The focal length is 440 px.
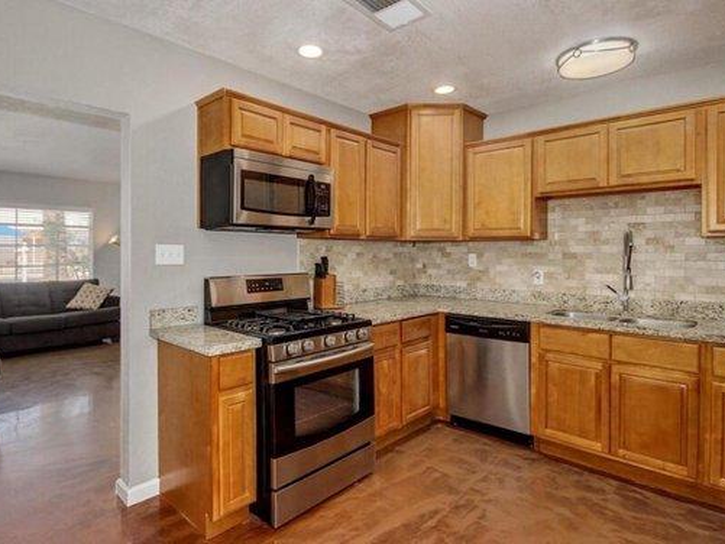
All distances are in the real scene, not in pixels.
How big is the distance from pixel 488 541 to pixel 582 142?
2.56 metres

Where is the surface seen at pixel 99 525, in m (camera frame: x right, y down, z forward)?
(-1.31, 1.26, 2.12)

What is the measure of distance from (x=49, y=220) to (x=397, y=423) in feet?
23.1

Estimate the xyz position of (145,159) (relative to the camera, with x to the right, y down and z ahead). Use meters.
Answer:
(-1.21, -0.62, 2.38)

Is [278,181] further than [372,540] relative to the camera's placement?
Yes

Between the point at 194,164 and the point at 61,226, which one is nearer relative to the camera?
the point at 194,164

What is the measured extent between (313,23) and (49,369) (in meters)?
5.07

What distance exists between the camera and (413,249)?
4.29 metres

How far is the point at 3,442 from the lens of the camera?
10.1 feet

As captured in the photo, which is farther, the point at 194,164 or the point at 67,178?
the point at 67,178

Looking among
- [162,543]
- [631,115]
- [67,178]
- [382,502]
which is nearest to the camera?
[162,543]

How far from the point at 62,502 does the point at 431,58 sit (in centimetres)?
334

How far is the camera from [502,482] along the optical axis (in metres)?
2.62

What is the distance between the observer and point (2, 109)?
3678 millimetres

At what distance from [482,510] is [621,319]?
1.66m

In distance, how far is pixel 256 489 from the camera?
2.17m

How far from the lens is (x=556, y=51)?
2673mm

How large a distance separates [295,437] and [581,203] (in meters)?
2.68

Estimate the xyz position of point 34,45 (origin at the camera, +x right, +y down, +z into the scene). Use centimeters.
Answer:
(-155, -107, 200)

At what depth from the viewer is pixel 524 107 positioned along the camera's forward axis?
3.66 metres

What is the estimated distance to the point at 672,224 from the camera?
118 inches

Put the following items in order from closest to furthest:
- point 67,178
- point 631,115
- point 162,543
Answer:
point 162,543 < point 631,115 < point 67,178

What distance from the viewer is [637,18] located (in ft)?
7.61
